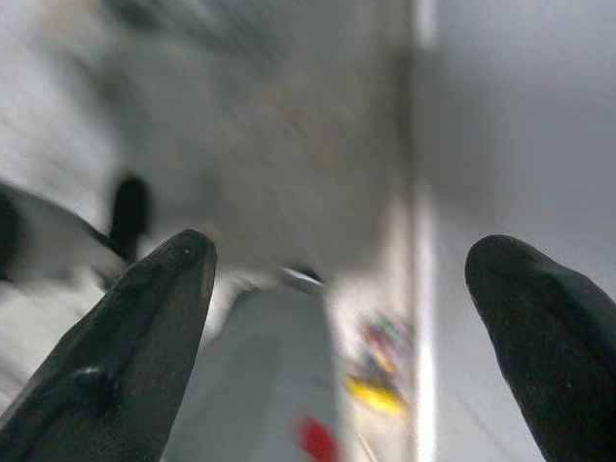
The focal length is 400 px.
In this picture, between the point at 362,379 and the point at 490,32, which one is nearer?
the point at 490,32

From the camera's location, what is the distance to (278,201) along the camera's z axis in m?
0.603

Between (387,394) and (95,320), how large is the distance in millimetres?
600

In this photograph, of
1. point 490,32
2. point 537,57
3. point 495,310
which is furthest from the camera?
point 490,32

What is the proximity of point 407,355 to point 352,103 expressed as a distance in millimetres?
388

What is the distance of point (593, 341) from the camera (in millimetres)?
62

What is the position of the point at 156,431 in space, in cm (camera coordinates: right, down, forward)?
(-2.7, 3.5, 7.0)

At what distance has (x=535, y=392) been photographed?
0.075 m

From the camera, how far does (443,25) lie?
1.573 feet

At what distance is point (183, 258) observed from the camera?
0.270 ft

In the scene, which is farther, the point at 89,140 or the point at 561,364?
the point at 89,140

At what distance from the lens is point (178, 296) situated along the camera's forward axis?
0.076m

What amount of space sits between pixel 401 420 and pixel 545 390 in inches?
24.36

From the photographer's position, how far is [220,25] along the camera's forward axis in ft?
1.957

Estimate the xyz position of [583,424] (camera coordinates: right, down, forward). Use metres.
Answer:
(0.043, 0.031, 0.063)

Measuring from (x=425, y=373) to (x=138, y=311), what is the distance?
1.902ft

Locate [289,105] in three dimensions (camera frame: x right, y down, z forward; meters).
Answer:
(-0.028, -0.190, 0.595)

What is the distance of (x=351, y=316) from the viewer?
0.612 metres

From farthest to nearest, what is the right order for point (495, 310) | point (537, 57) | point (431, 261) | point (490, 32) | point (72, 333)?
1. point (431, 261)
2. point (490, 32)
3. point (537, 57)
4. point (495, 310)
5. point (72, 333)

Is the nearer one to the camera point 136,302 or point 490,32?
point 136,302

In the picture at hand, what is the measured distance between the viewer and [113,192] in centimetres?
61.7

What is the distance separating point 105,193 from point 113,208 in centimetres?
2.7

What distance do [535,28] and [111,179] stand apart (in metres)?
0.583
